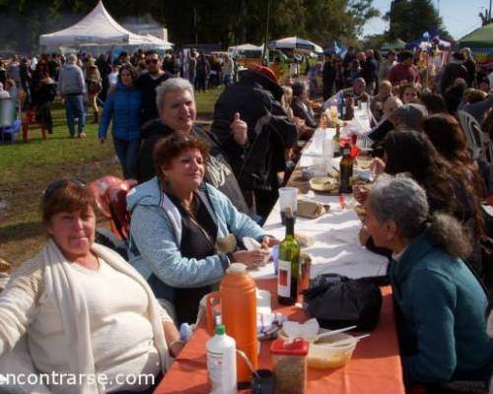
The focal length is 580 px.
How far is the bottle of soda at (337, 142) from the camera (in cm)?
568.9
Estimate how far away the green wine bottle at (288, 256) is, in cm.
227.9
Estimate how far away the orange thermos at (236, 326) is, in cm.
174.6
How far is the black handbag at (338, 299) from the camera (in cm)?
206.2
